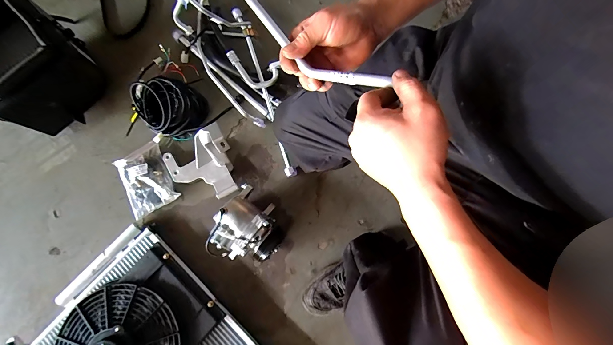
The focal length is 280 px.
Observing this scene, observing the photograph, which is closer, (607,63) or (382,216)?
(607,63)

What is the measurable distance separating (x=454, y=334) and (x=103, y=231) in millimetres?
834

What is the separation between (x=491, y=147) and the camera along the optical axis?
31.1cm

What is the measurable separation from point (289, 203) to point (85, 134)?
611 millimetres

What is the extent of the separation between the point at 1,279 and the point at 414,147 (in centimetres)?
104.3

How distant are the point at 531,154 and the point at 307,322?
61.9cm

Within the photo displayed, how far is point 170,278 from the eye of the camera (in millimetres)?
668

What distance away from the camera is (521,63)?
257 mm

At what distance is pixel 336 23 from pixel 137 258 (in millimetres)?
710

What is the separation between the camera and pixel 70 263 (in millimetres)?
718

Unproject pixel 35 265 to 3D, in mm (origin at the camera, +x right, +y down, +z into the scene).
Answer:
(-699, 239, 722)

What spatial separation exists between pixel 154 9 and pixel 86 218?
632 millimetres

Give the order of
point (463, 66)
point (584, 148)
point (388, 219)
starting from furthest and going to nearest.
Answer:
point (388, 219) → point (463, 66) → point (584, 148)

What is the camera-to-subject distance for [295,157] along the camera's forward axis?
0.683 meters

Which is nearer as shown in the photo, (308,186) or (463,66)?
(463,66)

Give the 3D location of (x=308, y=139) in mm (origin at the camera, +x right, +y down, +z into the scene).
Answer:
(4, -70, 602)

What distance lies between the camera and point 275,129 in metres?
0.673

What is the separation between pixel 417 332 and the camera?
10.62 inches

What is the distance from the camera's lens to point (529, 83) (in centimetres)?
25.1

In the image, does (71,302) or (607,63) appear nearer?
(607,63)

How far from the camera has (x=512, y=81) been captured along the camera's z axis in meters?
0.271

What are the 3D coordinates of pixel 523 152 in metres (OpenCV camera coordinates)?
(0.207, -0.019, 0.267)

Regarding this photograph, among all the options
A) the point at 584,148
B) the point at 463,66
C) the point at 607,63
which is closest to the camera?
the point at 607,63
